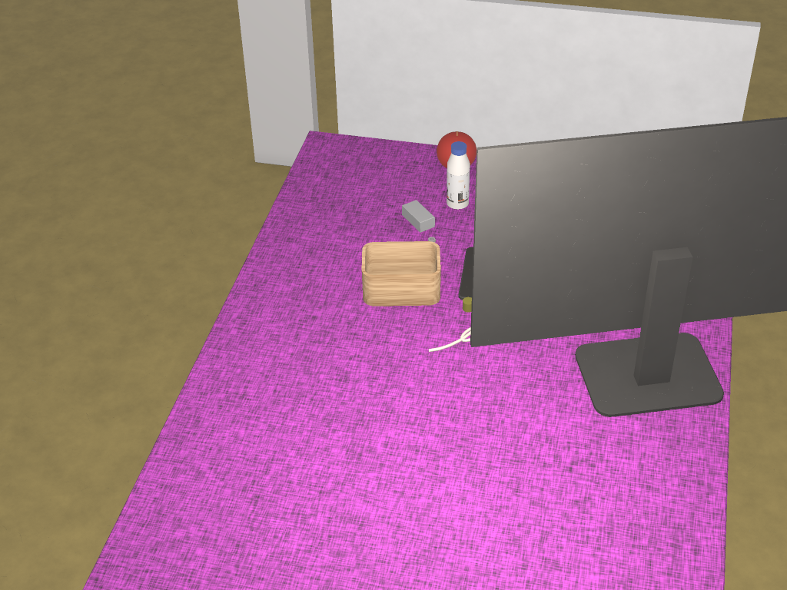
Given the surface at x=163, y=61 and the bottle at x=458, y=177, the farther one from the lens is the surface at x=163, y=61.
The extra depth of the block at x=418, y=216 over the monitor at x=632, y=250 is 0.50 meters.
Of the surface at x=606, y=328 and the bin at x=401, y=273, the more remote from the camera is the bin at x=401, y=273.
